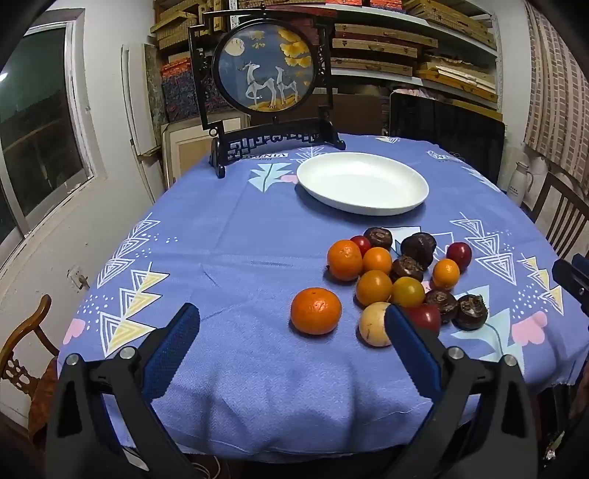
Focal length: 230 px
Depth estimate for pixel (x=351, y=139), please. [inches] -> Looks like 29.2 in.
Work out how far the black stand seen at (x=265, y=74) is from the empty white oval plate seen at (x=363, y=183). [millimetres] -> It's about 403 mm.
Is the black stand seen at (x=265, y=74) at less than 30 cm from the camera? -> nope
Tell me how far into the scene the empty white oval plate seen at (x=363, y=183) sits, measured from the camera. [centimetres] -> Roughly 43.9 cm from the viewpoint.
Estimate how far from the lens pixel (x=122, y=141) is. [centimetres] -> Roughly 99.9 cm.
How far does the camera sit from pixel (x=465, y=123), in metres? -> Maybe 1.021 m.
